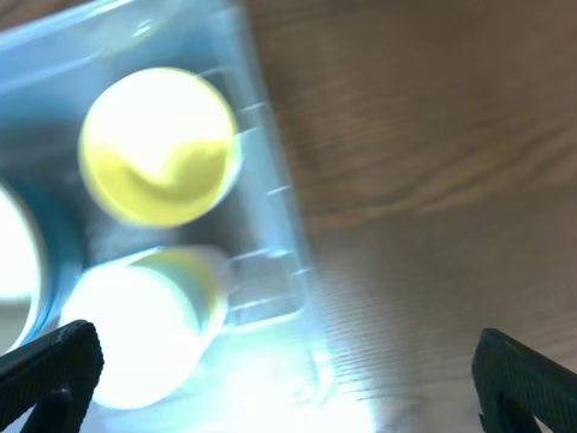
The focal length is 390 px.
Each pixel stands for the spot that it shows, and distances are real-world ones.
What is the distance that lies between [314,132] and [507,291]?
23.0 cm

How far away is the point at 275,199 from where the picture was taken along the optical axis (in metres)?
0.362

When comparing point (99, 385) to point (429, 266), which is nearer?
point (99, 385)

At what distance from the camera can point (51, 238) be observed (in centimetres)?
30.0

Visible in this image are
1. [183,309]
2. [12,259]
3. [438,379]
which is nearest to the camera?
[183,309]

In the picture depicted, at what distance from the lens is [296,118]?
356 millimetres

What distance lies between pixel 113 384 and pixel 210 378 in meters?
0.177

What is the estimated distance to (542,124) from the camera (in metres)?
0.345

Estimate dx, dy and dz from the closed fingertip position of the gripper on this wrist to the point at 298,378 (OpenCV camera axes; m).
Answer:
(0.012, 0.122, 0.283)

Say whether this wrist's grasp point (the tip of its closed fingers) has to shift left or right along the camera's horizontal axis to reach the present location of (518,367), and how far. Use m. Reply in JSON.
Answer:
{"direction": "right", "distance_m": 0.047}

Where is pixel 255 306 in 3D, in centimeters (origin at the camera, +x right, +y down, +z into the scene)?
(-3.2, 8.5, 37.2)

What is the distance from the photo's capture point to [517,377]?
77 millimetres

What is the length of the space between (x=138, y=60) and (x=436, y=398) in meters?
0.424

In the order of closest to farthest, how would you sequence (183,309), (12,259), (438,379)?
(183,309) < (12,259) < (438,379)

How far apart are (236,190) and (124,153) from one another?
0.101 m

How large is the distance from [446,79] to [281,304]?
25.3cm

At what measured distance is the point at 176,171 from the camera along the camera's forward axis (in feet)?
1.123

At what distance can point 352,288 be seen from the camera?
36.7cm

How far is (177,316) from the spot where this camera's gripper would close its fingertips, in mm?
133

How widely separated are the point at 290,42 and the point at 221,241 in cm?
19.2

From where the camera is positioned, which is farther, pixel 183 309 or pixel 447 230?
pixel 447 230

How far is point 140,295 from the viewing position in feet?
0.698

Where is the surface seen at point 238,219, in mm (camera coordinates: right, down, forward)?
(-47, 3, 365)

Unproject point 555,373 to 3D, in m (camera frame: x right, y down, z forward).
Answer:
(0.050, 0.029, 0.073)

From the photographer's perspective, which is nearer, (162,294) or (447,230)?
(162,294)

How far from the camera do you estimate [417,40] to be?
0.344 m

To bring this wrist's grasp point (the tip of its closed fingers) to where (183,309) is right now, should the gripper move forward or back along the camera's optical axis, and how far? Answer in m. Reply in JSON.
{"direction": "forward", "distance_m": 0.117}
